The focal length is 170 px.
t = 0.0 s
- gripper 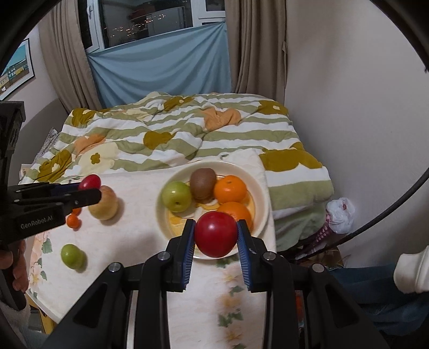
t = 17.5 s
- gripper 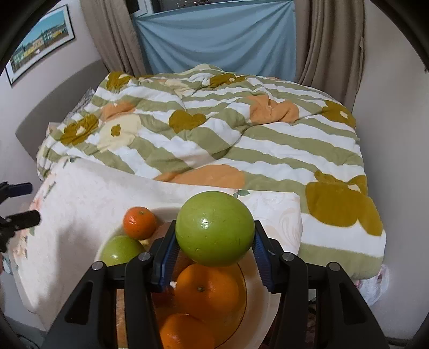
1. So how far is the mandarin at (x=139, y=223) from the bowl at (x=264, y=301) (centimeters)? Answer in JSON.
{"estimate_cm": 14.0}
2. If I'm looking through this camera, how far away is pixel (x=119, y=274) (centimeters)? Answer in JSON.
{"estimate_cm": 6.3}
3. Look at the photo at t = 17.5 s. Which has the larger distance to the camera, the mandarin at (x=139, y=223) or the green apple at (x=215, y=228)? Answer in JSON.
{"estimate": "mandarin"}
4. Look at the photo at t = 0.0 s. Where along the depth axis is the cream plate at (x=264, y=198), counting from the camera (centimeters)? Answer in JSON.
{"estimate_cm": 27.3}
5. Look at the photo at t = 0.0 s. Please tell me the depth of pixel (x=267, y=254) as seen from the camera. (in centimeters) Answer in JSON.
{"estimate_cm": 7.4}
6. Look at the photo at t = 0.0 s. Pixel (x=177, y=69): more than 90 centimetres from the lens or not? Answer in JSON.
{"estimate": true}
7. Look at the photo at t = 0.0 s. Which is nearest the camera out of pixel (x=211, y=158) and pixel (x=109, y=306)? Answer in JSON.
{"estimate": "pixel (x=109, y=306)"}
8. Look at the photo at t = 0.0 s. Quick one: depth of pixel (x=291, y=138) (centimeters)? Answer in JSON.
{"estimate_cm": 70.6}
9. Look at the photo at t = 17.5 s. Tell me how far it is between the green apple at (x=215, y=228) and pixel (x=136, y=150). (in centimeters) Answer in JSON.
{"estimate_cm": 57.9}
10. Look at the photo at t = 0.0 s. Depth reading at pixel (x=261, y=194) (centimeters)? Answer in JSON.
{"estimate_cm": 28.3}
